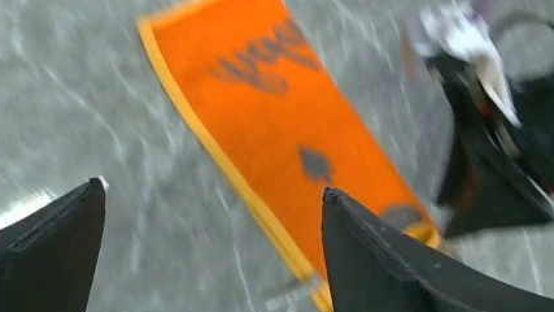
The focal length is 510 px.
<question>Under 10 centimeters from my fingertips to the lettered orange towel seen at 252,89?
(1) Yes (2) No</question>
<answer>(2) No</answer>
